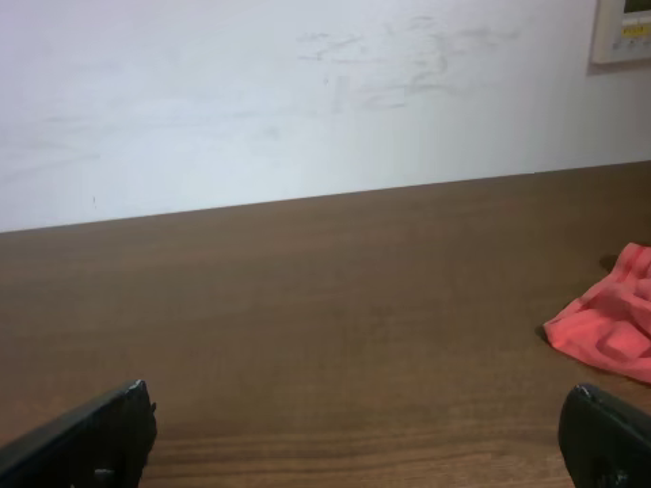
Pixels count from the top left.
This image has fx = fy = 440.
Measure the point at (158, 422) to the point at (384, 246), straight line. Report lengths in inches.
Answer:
11.0in
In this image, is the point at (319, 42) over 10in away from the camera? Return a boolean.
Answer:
True
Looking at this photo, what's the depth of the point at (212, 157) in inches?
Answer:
23.9in
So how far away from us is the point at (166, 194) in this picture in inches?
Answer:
24.9in
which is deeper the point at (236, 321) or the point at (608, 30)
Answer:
The point at (608, 30)
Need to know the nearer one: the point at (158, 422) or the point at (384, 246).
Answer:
The point at (158, 422)
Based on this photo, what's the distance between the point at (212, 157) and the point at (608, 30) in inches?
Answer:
20.8in
